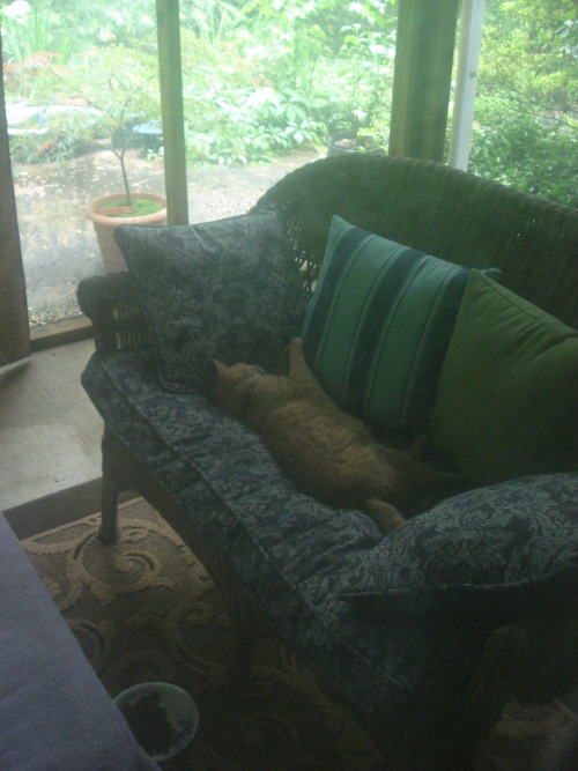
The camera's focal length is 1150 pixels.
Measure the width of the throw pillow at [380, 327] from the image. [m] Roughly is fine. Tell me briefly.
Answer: roughly 0.4 m
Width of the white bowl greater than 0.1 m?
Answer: Yes
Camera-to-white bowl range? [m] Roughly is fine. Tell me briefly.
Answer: Looks like 2.2 m.
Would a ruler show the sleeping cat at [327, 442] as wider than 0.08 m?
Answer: Yes
